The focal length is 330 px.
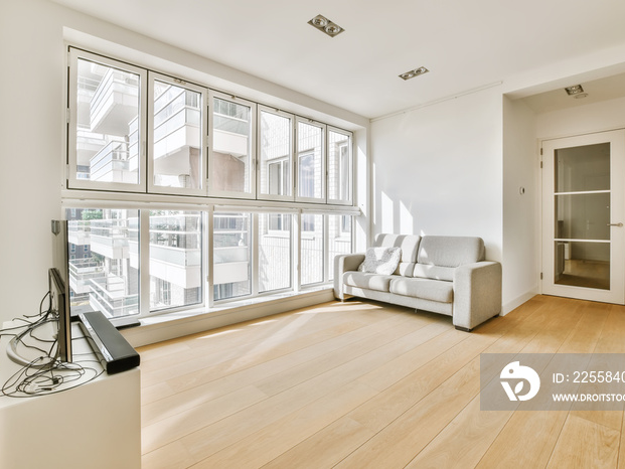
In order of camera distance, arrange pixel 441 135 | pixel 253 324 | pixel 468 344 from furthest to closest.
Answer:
pixel 441 135, pixel 253 324, pixel 468 344

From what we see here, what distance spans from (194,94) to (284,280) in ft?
8.00

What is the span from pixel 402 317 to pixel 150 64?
11.9ft

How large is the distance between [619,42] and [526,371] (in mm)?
3049

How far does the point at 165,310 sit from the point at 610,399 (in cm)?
352

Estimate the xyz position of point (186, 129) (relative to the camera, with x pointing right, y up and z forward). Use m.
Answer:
(-1.30, 1.09, 3.42)

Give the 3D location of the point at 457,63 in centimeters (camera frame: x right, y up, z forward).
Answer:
(148, 174, 329)

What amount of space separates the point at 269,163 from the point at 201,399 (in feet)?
9.43

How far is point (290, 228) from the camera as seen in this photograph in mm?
4404

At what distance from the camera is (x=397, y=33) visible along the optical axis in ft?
9.16

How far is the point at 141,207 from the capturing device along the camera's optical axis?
119 inches

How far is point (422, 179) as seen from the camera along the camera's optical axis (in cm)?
444

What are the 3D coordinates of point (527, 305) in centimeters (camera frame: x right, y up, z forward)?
(279, -92, 414)

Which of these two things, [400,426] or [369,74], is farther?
[369,74]

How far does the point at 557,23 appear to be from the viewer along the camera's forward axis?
2599 millimetres

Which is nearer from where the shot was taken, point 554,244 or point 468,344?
point 468,344

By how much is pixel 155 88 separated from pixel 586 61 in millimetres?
4225

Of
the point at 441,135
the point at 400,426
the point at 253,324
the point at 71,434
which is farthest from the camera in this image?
the point at 441,135

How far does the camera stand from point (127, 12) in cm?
258

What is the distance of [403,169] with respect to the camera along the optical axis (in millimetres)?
4673

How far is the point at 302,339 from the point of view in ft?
9.82

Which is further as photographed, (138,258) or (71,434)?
(138,258)

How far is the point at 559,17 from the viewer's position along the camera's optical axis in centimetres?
252
